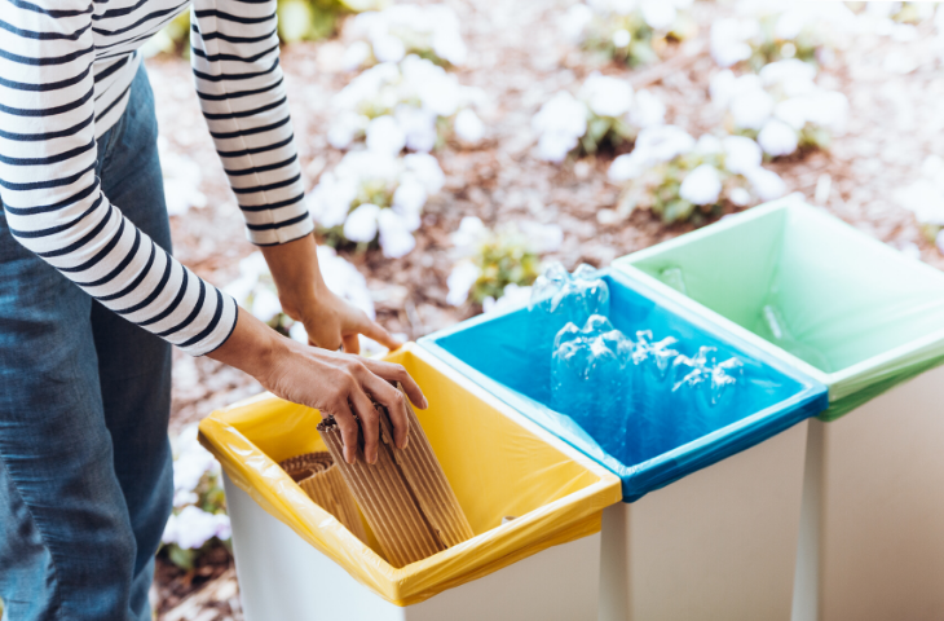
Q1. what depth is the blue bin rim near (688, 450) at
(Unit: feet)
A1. 4.3 feet.

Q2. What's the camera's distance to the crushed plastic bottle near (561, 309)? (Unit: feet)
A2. 5.0 feet.

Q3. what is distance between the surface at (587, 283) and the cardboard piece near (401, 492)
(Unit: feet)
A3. 1.1 feet.

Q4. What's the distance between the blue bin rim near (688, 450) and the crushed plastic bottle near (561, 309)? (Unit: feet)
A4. 0.9 feet.

